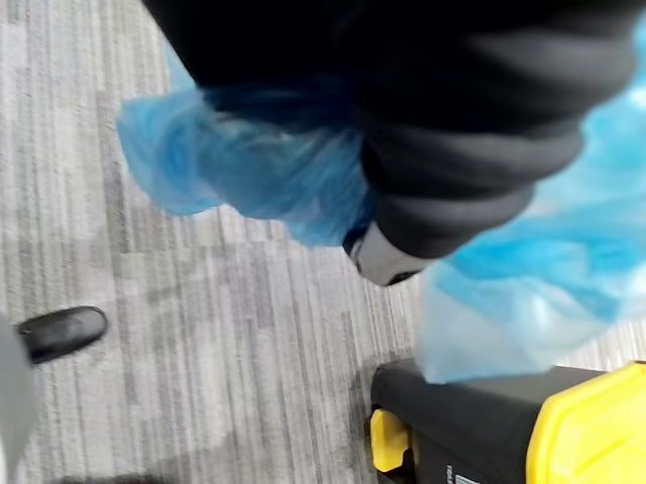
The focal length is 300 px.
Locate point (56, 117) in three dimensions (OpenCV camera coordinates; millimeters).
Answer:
(-468, -226, 511)

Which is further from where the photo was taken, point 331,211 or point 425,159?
point 331,211

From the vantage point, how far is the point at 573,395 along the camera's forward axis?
1.133 feet

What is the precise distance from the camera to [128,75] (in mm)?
561

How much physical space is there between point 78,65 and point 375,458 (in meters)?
0.939

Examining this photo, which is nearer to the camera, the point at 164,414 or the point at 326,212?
the point at 326,212

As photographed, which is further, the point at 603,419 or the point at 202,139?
the point at 603,419

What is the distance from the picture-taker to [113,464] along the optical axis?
496 millimetres

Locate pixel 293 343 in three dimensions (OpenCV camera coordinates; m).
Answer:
(-0.081, 0.196, 0.640)

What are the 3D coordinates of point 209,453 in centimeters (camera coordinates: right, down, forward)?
(-22.5, 37.4, 55.8)

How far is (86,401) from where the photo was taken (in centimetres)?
48.8

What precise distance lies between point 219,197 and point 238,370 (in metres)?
0.560

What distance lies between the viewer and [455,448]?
0.434 meters

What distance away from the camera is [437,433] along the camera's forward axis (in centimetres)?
47.1

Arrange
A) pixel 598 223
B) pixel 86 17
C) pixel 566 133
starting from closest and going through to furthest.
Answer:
pixel 566 133
pixel 598 223
pixel 86 17

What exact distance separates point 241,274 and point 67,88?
1.446 ft

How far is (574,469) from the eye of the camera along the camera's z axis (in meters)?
0.300

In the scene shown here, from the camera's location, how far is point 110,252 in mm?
525

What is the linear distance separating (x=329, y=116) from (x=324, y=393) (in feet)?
2.213

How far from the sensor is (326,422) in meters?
0.657

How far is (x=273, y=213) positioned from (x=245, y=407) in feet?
1.965

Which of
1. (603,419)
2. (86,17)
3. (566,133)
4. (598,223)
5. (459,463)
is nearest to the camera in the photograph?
(566,133)

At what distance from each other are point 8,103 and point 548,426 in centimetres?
88.4
